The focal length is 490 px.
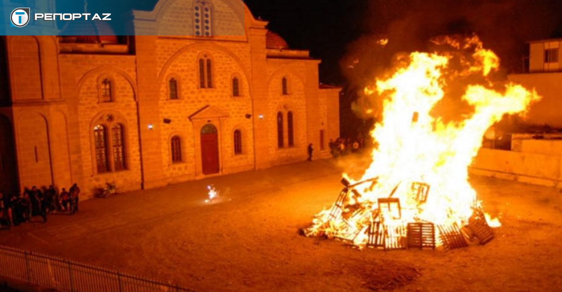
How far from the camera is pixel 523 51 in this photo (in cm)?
3825

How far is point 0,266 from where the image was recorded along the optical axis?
14.5 m

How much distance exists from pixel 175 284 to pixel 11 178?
12643 mm

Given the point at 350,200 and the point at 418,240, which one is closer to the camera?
the point at 418,240

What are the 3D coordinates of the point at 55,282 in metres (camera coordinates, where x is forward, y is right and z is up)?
(13.34, -6.12, -3.71)

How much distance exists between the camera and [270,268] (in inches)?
594

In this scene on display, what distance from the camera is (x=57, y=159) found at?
2283 centimetres

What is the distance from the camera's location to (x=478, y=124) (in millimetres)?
23625

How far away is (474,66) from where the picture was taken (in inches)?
1230

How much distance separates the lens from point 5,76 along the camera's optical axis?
21250mm

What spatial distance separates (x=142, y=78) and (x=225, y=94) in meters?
5.64

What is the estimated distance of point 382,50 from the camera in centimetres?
4681

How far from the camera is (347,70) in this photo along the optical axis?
5762cm

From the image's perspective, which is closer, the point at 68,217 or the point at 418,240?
the point at 418,240

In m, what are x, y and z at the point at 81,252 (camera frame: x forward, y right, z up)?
(17.17, -6.97, -3.74)

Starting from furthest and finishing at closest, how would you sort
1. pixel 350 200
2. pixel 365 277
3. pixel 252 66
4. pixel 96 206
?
1. pixel 252 66
2. pixel 96 206
3. pixel 350 200
4. pixel 365 277

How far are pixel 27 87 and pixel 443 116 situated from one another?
2903cm

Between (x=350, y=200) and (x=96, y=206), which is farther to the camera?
(x=96, y=206)

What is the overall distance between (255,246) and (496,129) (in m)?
22.1

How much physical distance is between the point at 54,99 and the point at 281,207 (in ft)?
38.1

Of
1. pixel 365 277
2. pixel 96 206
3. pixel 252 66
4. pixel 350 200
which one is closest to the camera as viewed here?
pixel 365 277

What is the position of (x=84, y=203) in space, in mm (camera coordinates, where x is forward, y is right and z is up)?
(24219, -9698, -2838)

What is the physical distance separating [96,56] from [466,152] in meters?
18.5
